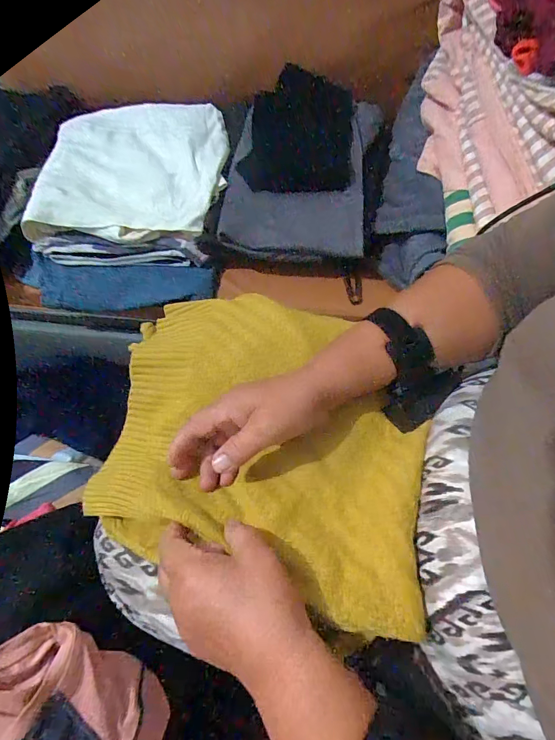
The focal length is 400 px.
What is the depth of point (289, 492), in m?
0.340
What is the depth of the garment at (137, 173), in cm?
59.9
